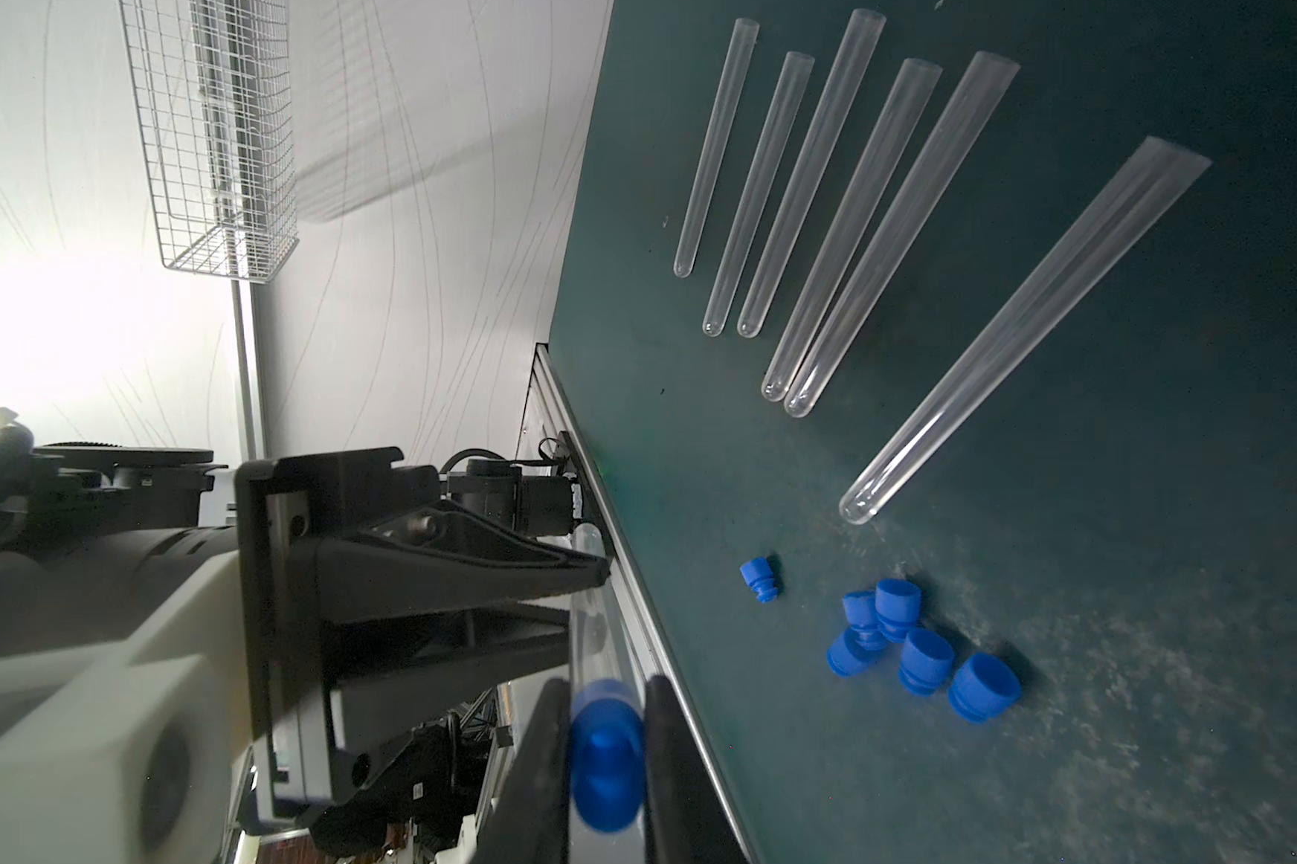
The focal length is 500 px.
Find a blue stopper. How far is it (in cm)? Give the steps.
Pixel: (987, 684)
Edge pixels: (958, 713), (1006, 665)
Apparent size = √((1006 - 958)² + (713 - 665)²) = 68 px
Real size ≈ 2.2 cm
Distance from the camera = focal length · real size / apparent size = 500 · 2.2 / 68 = 16.2 cm
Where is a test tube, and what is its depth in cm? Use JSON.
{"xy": [1160, 169], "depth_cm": 14.5}
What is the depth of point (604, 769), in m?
0.073
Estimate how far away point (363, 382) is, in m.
0.726
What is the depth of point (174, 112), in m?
0.517
